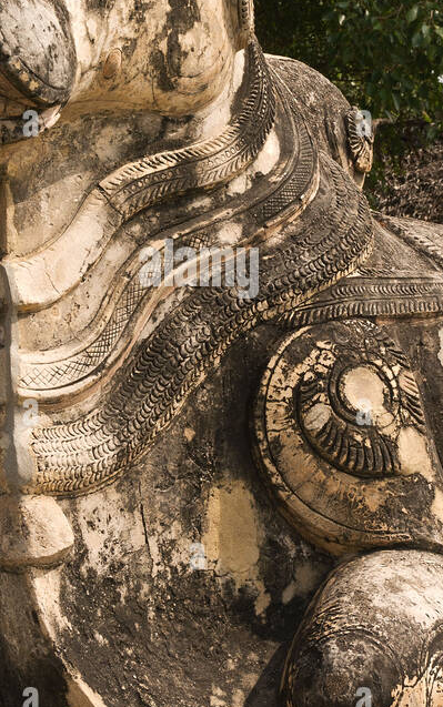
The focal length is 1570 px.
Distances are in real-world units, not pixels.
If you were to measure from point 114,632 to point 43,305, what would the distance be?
827mm

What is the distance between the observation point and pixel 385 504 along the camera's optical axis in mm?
4059

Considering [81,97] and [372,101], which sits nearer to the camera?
[81,97]

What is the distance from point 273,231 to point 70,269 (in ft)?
1.98

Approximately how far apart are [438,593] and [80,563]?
2.95ft

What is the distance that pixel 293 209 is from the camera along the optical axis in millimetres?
4234

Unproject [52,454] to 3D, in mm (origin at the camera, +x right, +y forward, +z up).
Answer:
(-408, 3793, -244)

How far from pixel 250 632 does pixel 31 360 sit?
35.7 inches

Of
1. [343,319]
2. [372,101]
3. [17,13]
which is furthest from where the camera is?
[372,101]

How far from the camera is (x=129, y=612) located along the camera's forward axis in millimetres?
3918

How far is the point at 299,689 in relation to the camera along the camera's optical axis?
3775 millimetres

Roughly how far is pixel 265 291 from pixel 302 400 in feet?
1.03

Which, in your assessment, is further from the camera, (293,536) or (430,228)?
(430,228)

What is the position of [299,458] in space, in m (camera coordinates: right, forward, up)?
(0.20, 4.00, -0.27)

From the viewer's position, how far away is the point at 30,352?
3.83 meters

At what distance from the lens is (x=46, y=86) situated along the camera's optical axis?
11.8 feet

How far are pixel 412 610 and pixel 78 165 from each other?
139cm

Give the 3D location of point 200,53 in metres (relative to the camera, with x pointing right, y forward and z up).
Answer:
(-0.05, 4.04, 0.78)

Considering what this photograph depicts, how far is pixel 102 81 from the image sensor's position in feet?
12.8

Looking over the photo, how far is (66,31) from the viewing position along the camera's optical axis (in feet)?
12.1

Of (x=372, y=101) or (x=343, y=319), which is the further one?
(x=372, y=101)

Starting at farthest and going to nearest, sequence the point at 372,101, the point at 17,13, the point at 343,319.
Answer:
1. the point at 372,101
2. the point at 343,319
3. the point at 17,13

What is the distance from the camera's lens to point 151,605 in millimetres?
3946
